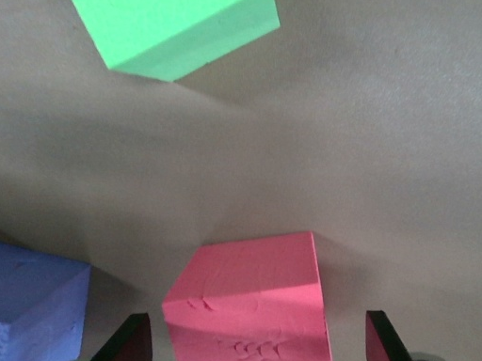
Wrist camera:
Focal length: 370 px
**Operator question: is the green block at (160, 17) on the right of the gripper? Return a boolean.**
False

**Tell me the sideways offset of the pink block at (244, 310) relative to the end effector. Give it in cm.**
Left 0.4 cm.

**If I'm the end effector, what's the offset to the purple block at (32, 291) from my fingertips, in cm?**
Left 10.5 cm, up 1.0 cm, forward 0.6 cm.

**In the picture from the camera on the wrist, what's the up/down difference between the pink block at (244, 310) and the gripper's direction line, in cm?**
Up 1.5 cm.

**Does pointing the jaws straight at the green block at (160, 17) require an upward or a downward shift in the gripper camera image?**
Up.

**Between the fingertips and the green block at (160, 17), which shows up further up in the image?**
The green block at (160, 17).

